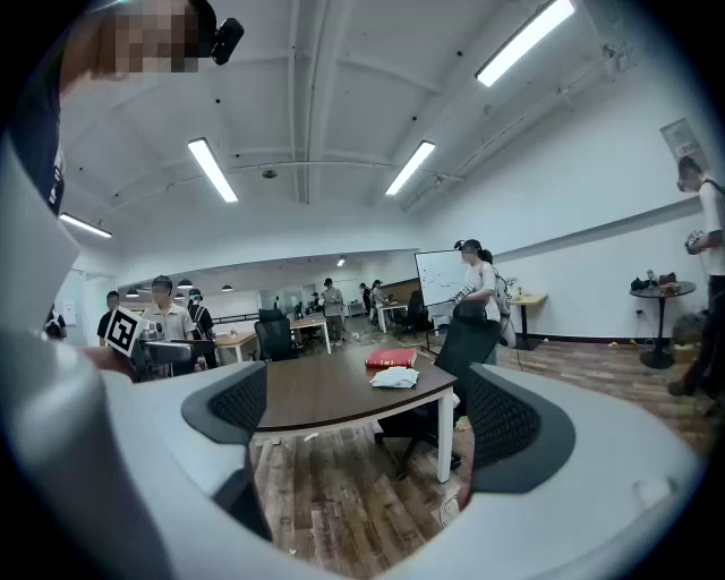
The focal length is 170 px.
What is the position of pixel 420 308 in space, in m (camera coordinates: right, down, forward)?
(1.455, 0.629, 4.115)

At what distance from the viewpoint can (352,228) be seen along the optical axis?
3.895 meters

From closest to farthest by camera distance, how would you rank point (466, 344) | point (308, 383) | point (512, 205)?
1. point (308, 383)
2. point (466, 344)
3. point (512, 205)

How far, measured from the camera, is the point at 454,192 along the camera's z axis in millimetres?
3104

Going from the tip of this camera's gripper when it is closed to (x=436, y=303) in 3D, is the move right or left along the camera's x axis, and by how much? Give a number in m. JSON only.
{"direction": "right", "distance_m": 1.292}

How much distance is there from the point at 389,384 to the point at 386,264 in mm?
5054

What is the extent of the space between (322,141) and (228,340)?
3.365m

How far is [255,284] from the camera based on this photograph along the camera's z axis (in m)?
4.692

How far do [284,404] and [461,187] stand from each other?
4110 mm

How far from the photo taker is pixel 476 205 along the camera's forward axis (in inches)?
106.99

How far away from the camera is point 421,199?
12.352ft

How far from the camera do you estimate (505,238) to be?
7.605 ft

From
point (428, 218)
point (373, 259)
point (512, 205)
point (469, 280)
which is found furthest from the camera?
point (373, 259)

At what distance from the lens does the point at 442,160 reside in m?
2.594

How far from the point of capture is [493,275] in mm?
1361

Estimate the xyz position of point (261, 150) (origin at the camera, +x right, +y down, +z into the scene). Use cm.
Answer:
(-164.4, -216.7, 212.0)

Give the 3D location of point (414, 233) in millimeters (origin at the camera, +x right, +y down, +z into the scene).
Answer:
(1369, -1316, 4347)

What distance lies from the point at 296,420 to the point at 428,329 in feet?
13.570

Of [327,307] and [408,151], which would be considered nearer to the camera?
[408,151]

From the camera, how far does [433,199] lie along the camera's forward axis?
148.09 inches

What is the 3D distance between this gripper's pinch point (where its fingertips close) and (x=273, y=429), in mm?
692

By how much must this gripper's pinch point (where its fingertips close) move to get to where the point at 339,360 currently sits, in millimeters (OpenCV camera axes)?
(-154, 487, 1023)

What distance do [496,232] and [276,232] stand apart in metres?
4.282

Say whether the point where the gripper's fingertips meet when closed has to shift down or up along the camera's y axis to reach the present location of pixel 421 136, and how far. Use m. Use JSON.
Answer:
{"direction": "up", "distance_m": 2.287}

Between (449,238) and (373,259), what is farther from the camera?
(373,259)

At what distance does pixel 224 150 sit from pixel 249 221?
5.285ft

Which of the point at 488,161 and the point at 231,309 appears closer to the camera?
the point at 488,161
